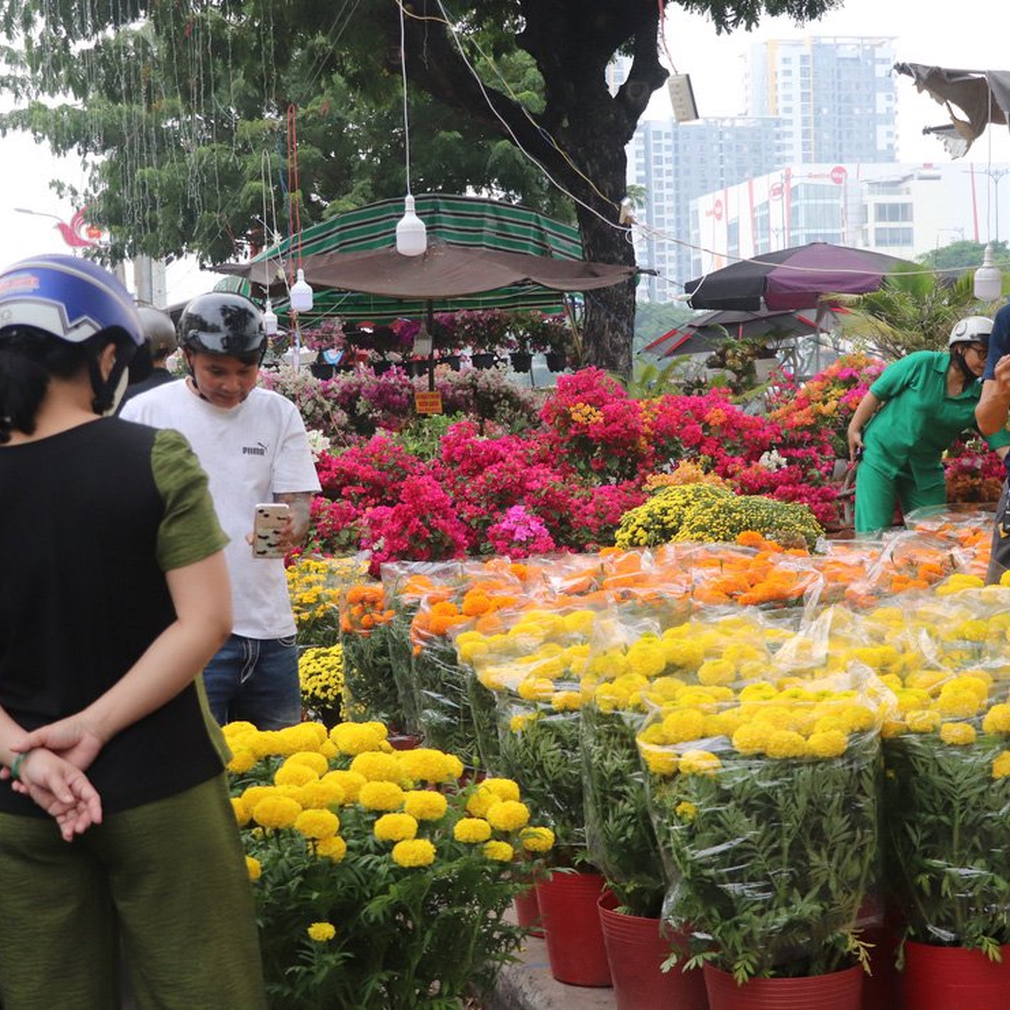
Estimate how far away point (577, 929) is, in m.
3.510
